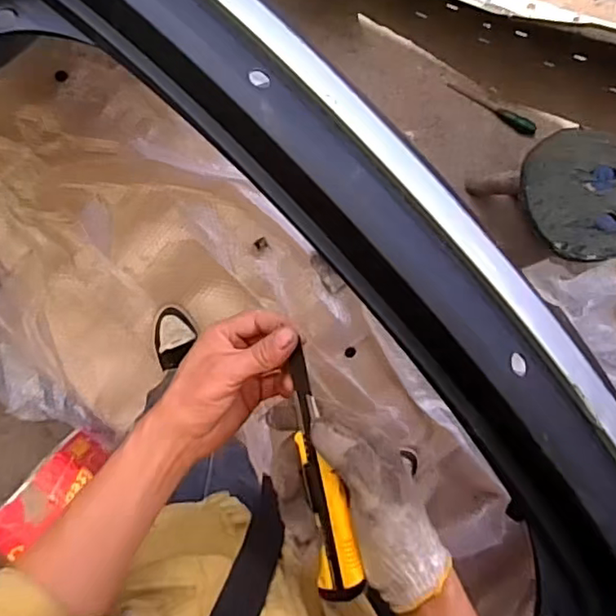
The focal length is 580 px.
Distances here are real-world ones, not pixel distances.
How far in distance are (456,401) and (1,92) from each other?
1189mm

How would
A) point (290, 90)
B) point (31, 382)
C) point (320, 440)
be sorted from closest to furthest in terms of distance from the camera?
1. point (320, 440)
2. point (290, 90)
3. point (31, 382)

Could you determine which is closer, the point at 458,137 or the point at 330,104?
the point at 330,104

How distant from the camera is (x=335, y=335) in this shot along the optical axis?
1408 mm

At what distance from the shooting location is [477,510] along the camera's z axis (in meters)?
1.479

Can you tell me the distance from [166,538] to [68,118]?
3.560 ft

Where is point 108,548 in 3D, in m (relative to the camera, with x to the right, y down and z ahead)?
(-0.133, 0.151, 0.407)

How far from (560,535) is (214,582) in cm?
53.7

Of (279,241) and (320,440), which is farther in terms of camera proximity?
(279,241)

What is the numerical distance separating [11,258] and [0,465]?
0.483m

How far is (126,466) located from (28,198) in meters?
1.065

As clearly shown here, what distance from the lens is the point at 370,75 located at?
1.417 metres

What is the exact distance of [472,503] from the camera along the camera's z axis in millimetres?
1488

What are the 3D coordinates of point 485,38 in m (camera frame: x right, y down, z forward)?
(0.457, -0.702, 1.401)

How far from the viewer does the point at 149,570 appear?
50.0cm

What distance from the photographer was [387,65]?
1403mm

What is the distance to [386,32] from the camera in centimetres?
137.4

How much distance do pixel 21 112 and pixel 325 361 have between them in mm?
931

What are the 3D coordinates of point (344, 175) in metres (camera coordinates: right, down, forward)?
(0.045, -0.173, 0.705)

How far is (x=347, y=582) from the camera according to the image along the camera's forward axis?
0.453 metres

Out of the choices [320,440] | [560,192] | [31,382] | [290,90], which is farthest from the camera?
[31,382]

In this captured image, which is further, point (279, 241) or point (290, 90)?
point (279, 241)

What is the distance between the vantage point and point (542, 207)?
1.157 meters
